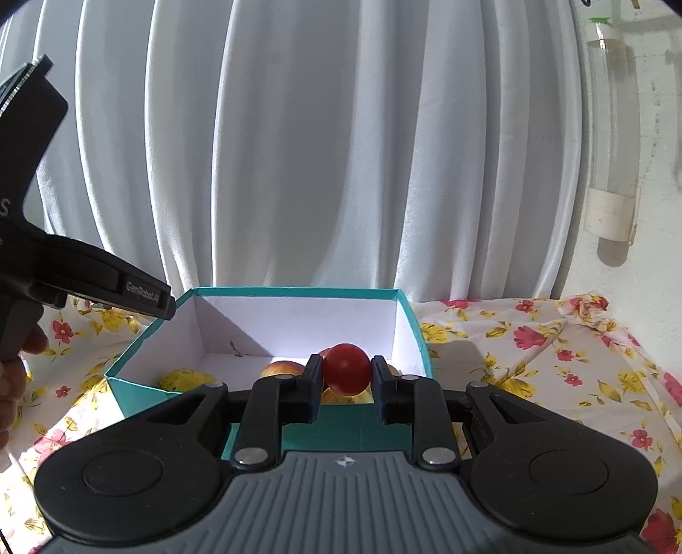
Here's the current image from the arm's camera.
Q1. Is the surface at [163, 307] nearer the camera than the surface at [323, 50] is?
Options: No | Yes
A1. Yes

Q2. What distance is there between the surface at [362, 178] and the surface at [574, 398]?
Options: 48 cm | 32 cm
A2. 48 cm

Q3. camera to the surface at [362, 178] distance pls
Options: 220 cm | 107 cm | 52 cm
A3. 52 cm

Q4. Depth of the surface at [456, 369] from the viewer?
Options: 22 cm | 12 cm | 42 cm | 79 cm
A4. 42 cm

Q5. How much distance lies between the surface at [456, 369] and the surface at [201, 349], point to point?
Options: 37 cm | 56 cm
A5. 37 cm

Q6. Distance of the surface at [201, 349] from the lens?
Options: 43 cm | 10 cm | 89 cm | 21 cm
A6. 43 cm

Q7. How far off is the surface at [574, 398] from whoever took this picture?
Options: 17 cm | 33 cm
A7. 33 cm

